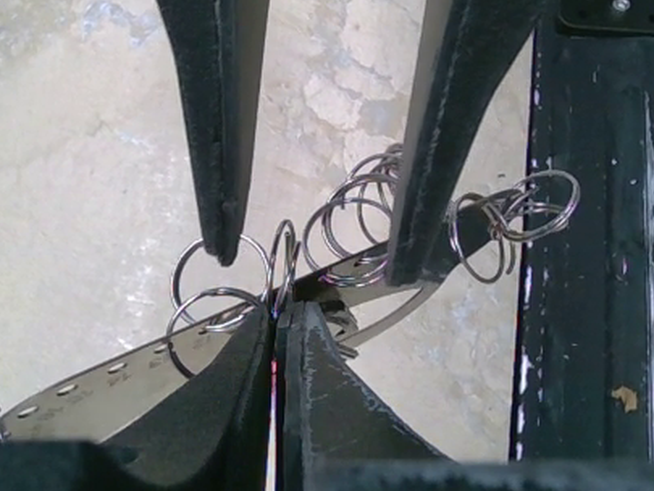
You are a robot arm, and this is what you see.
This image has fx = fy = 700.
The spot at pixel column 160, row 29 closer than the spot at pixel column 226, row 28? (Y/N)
N.
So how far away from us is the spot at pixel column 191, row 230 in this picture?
Close to 38.9 cm.
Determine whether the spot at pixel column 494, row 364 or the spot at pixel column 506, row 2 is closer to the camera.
I'd say the spot at pixel column 506, row 2.
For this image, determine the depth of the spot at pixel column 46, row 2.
Looks like 45.8 cm.
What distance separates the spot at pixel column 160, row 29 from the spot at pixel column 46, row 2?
About 8.9 cm.
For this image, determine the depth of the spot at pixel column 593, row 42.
The camera is 40.4 cm from the spot at pixel column 593, row 42.
